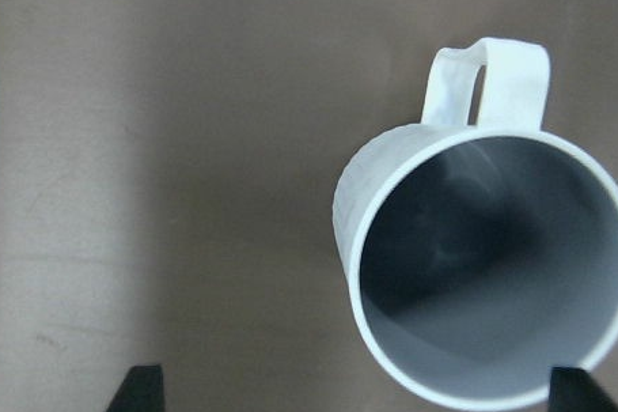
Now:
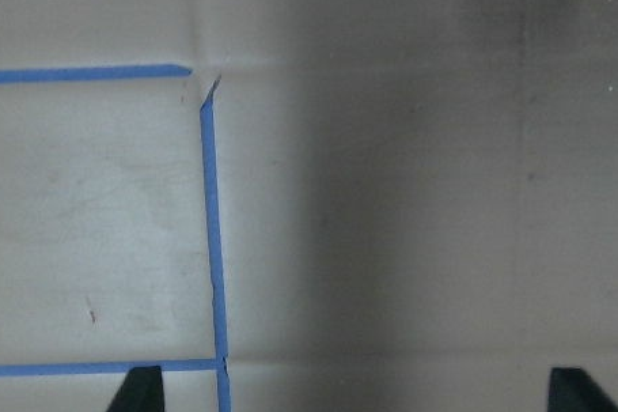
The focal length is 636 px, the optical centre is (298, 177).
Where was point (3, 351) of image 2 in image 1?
out of view
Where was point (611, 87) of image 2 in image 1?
out of view
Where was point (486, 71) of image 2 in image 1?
out of view
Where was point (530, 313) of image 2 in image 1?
out of view
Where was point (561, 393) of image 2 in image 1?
on the gripper
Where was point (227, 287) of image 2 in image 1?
out of view
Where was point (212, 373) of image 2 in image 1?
out of view
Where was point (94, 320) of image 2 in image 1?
out of view
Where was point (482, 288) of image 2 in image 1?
out of view
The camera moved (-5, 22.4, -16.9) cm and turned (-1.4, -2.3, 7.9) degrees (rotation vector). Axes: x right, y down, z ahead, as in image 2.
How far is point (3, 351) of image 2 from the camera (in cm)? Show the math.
Match in image 1: out of view, so can't triangulate
Depth by eye ≈ 51.2 cm
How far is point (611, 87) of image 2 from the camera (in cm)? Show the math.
Match in image 1: out of view, so can't triangulate
Depth by eye ≈ 47.1 cm
